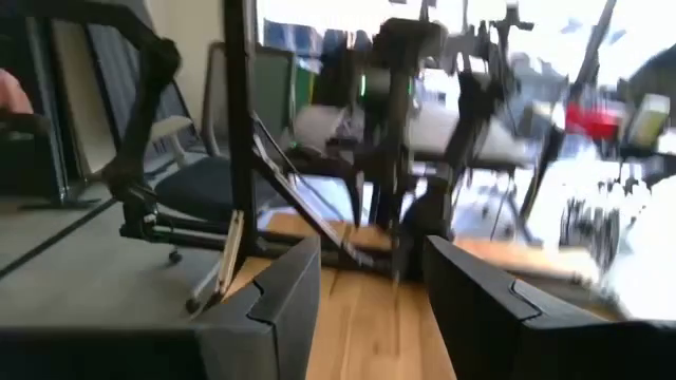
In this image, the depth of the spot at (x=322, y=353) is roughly 21 inches.
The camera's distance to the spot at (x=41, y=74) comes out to 82 inches.
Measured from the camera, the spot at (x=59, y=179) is 94 inches away.
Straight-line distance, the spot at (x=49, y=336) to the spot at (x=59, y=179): 121 inches.
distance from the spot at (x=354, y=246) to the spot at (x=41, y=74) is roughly 97 inches
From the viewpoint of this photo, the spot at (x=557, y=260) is 31 inches away.
